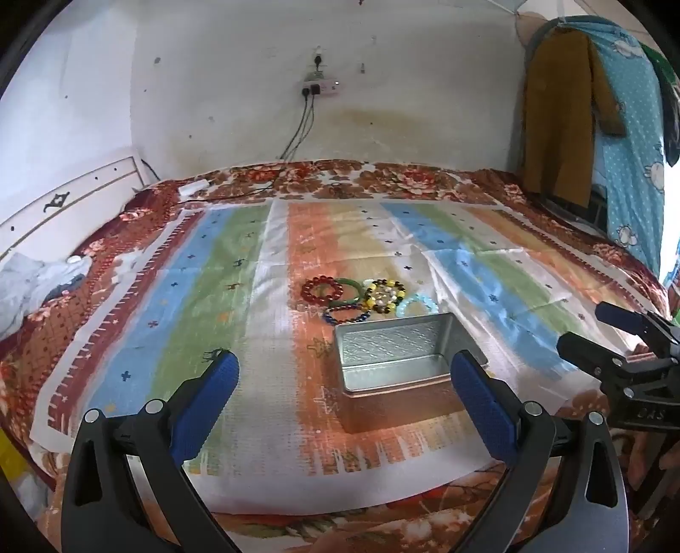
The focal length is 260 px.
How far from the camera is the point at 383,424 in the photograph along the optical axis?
0.723 ft

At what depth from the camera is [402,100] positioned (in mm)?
987

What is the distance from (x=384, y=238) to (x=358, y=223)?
0.112 m

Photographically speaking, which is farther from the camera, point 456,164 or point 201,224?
point 456,164

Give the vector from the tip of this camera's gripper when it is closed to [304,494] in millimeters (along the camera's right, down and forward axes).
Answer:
(-33, 145, 34)

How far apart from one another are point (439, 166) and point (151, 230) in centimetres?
129.2

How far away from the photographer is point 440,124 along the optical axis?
1.065m

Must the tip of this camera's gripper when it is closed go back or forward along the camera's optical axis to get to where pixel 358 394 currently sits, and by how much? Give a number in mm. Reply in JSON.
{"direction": "forward", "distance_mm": 64}

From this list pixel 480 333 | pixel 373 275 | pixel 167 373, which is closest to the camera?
pixel 167 373

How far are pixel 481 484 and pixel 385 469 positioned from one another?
0.097 m

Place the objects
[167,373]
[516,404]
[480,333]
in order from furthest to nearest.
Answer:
1. [480,333]
2. [167,373]
3. [516,404]

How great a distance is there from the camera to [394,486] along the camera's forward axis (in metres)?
0.173

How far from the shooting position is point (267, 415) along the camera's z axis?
0.756 ft

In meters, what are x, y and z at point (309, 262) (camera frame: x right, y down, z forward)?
(-0.069, -0.037, 0.513)

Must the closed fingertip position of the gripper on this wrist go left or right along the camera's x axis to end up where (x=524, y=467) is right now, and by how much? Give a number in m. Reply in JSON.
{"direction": "right", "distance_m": 0.044}

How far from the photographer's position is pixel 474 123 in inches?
41.89

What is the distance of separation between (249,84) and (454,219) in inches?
40.53

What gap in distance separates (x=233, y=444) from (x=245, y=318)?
194mm

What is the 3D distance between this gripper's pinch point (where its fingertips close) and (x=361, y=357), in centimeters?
16.9

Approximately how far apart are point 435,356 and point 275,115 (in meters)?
1.135

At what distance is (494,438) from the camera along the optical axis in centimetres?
6.3

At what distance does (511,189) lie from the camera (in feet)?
3.432

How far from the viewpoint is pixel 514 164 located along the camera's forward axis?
3.922 ft

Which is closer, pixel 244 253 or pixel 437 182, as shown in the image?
pixel 244 253

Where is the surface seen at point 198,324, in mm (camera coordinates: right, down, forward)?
(-214, 64, 337)

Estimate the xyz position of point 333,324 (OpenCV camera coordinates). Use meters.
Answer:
(-0.015, 0.061, 0.365)

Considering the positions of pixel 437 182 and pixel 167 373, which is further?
pixel 437 182
